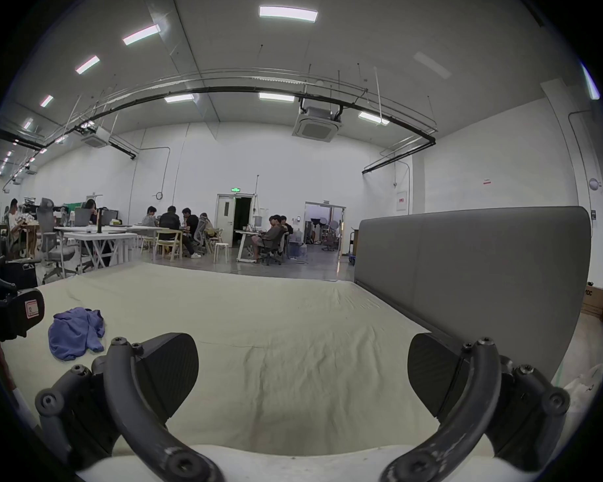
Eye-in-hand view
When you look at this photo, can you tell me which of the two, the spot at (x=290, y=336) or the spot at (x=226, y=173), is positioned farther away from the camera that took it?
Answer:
The spot at (x=226, y=173) is the more distant one.
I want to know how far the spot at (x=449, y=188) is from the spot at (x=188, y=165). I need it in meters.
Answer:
The distance is about 10.23 m.
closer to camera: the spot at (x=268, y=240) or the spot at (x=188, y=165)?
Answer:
The spot at (x=268, y=240) is nearer the lens.
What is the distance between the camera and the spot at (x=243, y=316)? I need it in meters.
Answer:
0.70 m.
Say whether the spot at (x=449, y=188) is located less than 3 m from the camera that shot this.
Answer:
No
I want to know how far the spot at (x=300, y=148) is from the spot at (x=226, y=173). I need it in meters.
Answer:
The distance is about 3.14 m.
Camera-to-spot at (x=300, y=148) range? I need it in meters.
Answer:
Its depth is about 7.07 m.
